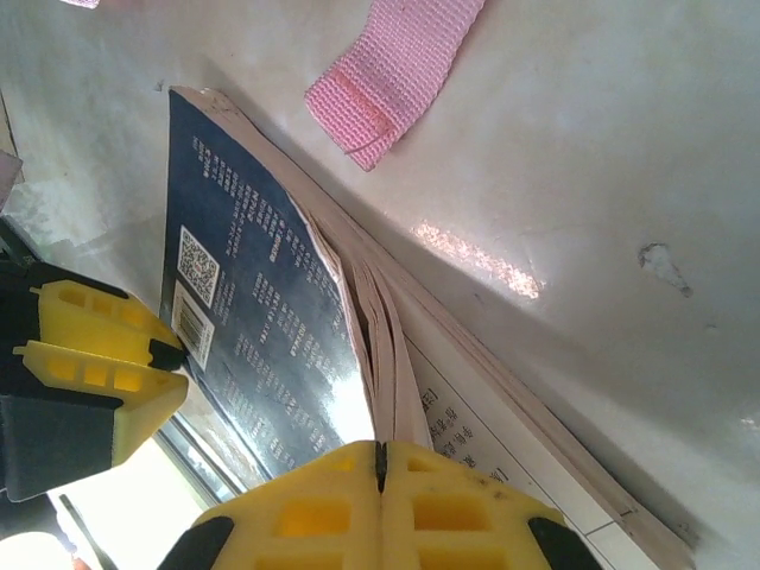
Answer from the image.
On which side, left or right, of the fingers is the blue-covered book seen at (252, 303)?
The blue-covered book seen at (252, 303) lies to the gripper's left.
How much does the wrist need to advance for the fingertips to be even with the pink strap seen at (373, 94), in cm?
The gripper's remaining advance to be level with the pink strap seen at (373, 94) is 5.5 centimetres.
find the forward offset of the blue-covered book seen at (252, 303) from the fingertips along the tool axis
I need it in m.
In the pointing direction, the distance still to close between the jaws and the blue-covered book seen at (252, 303) is 0.072 metres.
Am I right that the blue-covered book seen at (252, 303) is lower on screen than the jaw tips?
No.
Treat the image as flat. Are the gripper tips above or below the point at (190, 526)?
The gripper tips appear above the point at (190, 526) in the image.
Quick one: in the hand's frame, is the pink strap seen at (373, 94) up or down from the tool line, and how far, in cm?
The up/down offset of the pink strap seen at (373, 94) from the tool axis, in the gripper frame, is 6.6 centimetres up.
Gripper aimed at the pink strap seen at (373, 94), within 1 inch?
no
